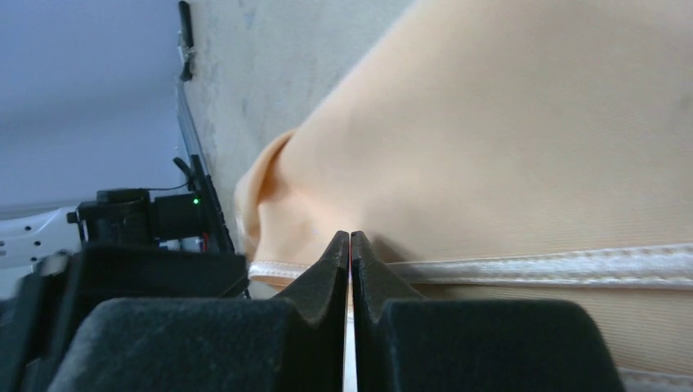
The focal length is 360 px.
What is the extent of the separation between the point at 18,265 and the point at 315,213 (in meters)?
0.385

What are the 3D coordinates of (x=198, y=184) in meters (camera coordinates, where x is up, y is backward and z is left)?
(0.025, -0.511, 0.224)

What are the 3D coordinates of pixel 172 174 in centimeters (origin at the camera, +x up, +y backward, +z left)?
(6.2, -78.3, 40.0)

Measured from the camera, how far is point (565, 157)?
0.269ft

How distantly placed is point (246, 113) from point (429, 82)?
0.232m

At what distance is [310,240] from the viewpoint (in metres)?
0.188

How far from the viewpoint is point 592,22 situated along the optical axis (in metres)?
0.073

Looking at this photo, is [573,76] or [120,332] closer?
[120,332]

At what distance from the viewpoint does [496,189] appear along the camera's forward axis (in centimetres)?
9.8

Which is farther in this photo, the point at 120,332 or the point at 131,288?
the point at 131,288

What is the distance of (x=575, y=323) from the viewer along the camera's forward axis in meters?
0.033

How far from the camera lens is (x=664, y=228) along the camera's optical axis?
0.221 feet

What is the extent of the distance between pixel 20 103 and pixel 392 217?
2.332ft

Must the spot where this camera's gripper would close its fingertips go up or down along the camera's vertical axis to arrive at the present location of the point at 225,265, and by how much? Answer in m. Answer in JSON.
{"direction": "down", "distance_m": 0.021}

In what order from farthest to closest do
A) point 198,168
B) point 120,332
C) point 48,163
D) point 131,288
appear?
1. point 48,163
2. point 198,168
3. point 131,288
4. point 120,332

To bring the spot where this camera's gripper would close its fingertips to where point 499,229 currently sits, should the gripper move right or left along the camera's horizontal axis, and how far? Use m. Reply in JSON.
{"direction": "right", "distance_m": 0.042}

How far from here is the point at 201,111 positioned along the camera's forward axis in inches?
19.30

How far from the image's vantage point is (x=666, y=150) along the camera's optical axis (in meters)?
0.066

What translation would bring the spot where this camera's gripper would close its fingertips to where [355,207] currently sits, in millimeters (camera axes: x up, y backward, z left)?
(13, -5, -3)

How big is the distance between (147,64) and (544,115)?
68.7 cm

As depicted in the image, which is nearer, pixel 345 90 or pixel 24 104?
pixel 345 90

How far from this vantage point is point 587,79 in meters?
0.076

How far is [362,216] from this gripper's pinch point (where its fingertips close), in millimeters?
11

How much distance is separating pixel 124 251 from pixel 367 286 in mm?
159

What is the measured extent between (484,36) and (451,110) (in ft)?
0.071

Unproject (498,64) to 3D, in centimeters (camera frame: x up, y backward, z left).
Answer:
(3.6, -9.2, -3.8)

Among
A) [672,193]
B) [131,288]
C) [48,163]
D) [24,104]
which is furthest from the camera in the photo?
[48,163]
